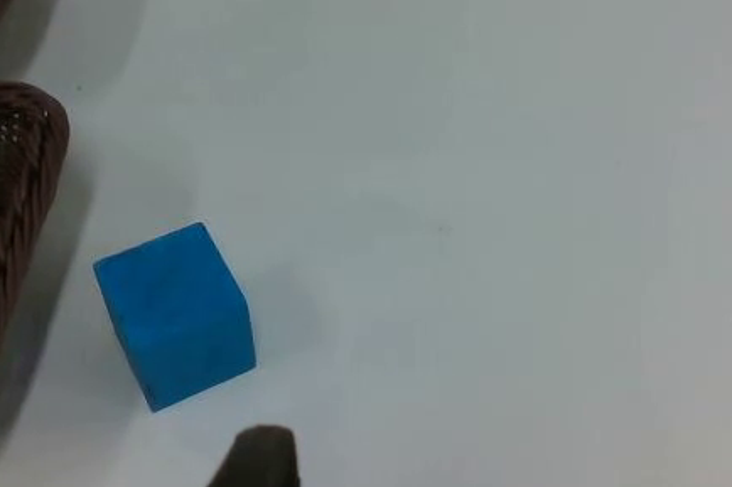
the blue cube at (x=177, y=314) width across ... 5.2 cm
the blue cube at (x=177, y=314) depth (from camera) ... 40.6 cm
